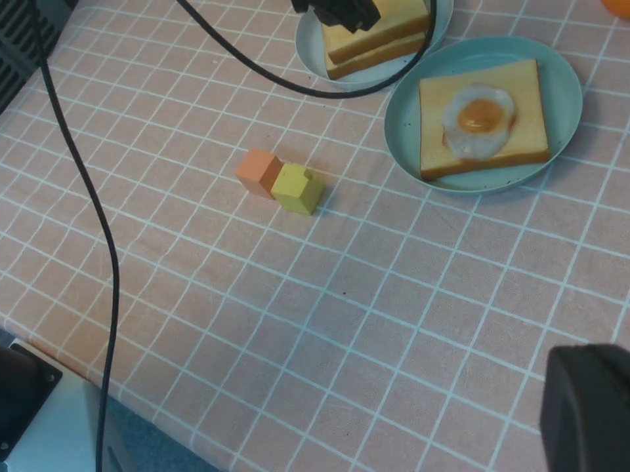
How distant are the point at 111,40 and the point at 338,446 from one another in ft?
2.310

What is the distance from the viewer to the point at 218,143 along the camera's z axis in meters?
0.721

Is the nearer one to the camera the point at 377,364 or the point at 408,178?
the point at 377,364

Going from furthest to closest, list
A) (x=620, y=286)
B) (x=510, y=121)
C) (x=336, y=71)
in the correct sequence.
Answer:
1. (x=336, y=71)
2. (x=510, y=121)
3. (x=620, y=286)

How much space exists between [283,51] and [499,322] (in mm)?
454

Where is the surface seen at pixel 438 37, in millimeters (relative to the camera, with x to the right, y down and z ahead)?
(138, -223, 665)

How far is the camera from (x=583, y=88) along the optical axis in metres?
0.576

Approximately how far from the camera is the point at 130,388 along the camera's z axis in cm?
58.8

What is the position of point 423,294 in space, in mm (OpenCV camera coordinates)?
(97, 52, 527)

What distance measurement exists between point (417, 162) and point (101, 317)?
37.0 centimetres

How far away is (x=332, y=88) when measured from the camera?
0.698m

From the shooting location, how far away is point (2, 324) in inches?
27.23

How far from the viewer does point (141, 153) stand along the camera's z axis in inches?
29.87

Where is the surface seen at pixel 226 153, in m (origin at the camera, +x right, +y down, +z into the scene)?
(-0.103, -0.096, 0.706)

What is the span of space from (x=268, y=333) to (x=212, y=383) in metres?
0.069

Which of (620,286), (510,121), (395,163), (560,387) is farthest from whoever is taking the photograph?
(395,163)

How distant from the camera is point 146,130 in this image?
778 millimetres

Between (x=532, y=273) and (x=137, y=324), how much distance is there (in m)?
0.393

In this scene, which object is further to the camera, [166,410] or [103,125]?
[103,125]

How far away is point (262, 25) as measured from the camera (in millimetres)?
805

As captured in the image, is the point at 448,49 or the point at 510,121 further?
the point at 448,49

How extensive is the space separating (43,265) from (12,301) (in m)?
0.052

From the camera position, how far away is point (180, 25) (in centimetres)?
86.9
